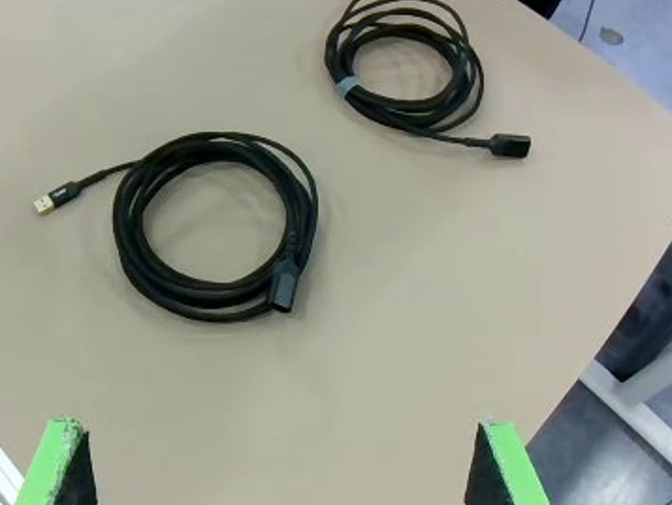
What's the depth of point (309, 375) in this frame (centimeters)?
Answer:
Around 43.6 centimeters.
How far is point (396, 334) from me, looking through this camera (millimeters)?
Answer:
Around 455 millimeters.
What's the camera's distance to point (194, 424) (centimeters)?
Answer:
Around 41.3 centimeters.
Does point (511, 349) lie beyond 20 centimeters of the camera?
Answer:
Yes.
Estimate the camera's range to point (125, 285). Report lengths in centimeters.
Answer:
Around 45.2 centimeters.
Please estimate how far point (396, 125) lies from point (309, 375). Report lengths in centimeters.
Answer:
Around 21.0 centimeters.
